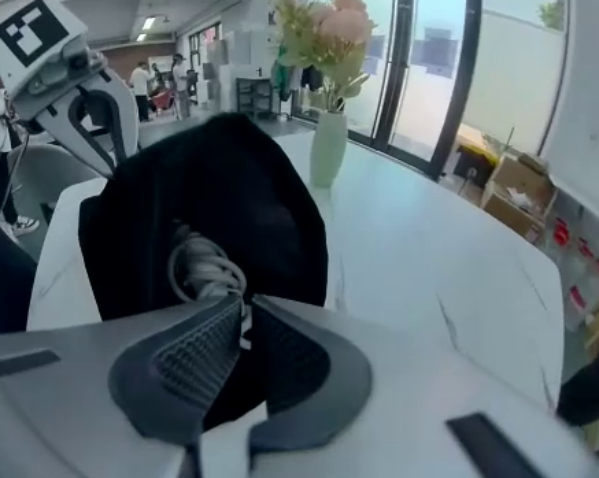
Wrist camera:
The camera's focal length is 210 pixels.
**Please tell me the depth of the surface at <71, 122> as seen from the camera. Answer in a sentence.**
The depth of the surface at <71, 122> is 9.4 centimeters.

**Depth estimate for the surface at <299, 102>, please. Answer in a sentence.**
Measured from the camera, the surface at <299, 102> is 323.7 centimeters away.

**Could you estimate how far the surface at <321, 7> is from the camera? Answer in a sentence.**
The surface at <321, 7> has a depth from the camera of 17.9 centimeters.

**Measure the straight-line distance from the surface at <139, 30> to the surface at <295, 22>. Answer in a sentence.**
The vector from the surface at <139, 30> to the surface at <295, 22> has a length of 609.6 centimeters.

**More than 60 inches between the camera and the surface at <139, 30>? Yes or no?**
yes

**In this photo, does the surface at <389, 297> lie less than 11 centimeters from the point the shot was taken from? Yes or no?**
no

